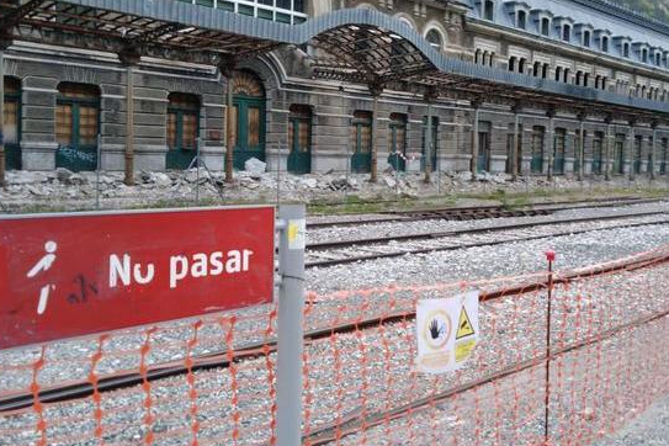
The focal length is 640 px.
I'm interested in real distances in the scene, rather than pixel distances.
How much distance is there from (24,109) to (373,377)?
21.5m

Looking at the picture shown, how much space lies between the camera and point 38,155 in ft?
78.3

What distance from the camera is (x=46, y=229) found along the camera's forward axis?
2.01m

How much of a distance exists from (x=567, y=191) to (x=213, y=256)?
3461 cm

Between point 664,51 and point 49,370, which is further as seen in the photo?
point 664,51

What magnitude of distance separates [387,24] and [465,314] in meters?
19.1

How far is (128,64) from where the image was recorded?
20.5m

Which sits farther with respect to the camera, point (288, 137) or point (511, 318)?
point (288, 137)

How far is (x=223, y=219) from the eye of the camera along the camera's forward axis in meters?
2.45

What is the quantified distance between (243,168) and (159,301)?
1076 inches

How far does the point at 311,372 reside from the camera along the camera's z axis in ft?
20.1

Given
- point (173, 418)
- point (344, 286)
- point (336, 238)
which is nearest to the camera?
point (173, 418)

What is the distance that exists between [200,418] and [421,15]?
35548 mm

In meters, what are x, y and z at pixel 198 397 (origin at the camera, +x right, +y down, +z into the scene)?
(-1.13, 1.46, 5.54)

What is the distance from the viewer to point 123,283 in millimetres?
2203

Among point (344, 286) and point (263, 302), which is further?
point (344, 286)

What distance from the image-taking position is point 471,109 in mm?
40376

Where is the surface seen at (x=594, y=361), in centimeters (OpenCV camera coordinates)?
(279, 148, 674)

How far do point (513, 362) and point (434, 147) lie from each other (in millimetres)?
33687

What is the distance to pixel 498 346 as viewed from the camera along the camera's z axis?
7015 mm

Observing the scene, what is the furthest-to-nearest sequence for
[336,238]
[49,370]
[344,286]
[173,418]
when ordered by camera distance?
[336,238], [344,286], [49,370], [173,418]

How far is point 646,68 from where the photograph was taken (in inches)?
2283

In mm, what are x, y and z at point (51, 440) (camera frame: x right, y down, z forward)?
(-2009, 1541, 4782)
